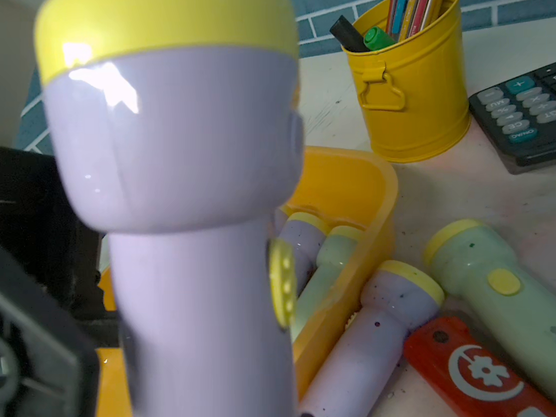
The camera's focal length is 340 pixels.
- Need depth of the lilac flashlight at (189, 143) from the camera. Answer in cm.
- I'd estimate 4.9 centimetres.
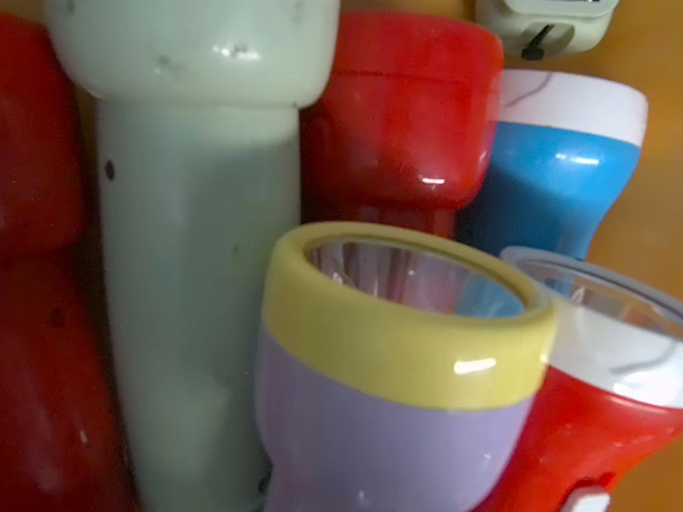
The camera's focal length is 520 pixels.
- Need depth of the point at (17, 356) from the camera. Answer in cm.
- I'd estimate 7.9 centimetres.
